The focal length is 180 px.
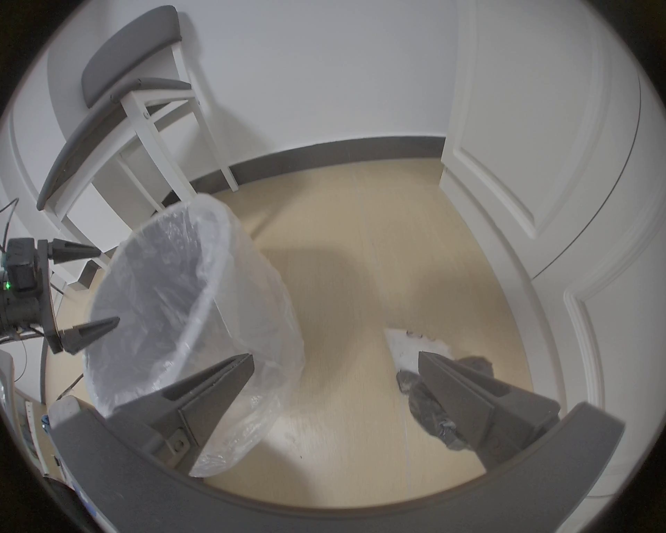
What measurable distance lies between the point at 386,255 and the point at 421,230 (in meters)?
0.122

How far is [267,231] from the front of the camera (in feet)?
1.547

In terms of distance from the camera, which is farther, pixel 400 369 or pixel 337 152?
pixel 337 152

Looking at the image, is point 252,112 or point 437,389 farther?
point 252,112

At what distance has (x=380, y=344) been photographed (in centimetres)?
28.3

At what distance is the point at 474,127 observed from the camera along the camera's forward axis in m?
0.257

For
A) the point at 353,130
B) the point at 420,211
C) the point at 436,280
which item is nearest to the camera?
the point at 436,280

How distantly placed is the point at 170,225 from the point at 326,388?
0.323m

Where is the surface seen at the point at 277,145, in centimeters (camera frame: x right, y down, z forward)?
(-19.8, -43.7, 55.3)

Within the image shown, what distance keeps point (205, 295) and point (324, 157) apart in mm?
671

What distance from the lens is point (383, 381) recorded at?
0.816ft

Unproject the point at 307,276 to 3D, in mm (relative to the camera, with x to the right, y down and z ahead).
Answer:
(-55, 19, 378)

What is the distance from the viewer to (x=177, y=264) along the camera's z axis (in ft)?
0.633

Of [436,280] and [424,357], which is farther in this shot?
[436,280]

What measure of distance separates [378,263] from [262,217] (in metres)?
0.366

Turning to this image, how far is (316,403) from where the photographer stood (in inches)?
9.56

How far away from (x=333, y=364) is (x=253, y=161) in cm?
71.0

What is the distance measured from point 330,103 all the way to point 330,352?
0.686 metres

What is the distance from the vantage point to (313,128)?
51.8cm

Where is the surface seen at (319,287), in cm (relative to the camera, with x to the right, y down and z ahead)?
(-2.7, 4.1, 36.0)

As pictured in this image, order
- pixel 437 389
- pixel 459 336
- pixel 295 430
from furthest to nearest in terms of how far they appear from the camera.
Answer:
pixel 459 336, pixel 295 430, pixel 437 389

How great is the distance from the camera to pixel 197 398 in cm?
4.3

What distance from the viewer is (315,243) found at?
42.4 centimetres
